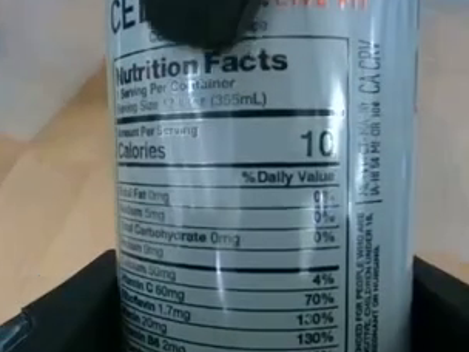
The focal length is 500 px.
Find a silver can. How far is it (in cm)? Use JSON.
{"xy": [266, 127], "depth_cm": 6.5}
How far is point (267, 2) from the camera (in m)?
0.065
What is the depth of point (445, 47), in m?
0.189
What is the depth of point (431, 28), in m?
0.184
